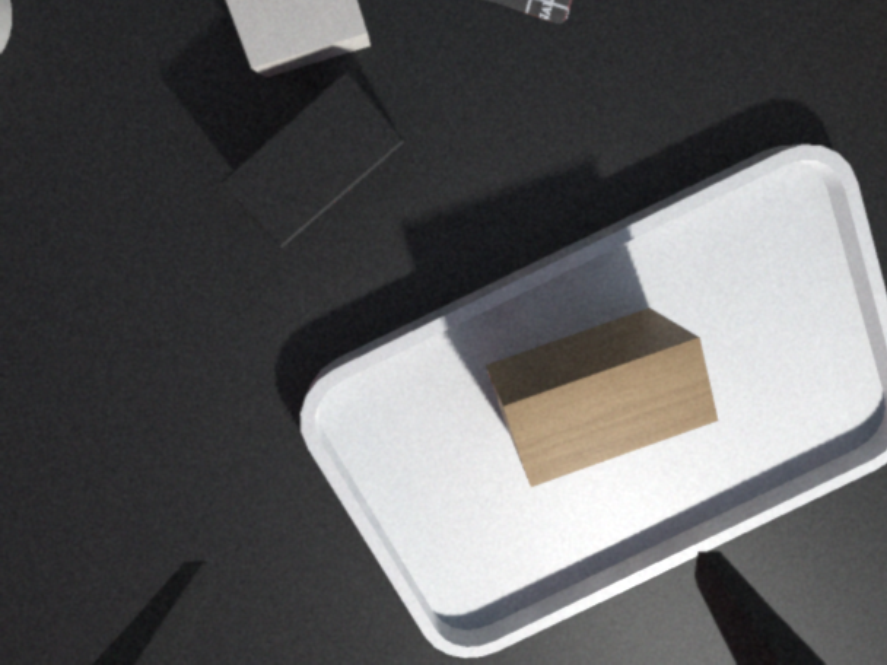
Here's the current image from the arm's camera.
the block at (312,159) alignment move from the tool axis: left by 0.051 meters, then up by 0.071 meters
the block at (603,394) or the block at (293,15) nearest fingertips: the block at (603,394)
gripper advance to level with the block at (312,159): 0.134 meters
fingers to the tray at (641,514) forward along the gripper's axis: 0.171 meters
point (784,108) L/R of the jaws: right
jaw alignment to point (874,70): right by 0.187 meters, then up by 0.108 meters
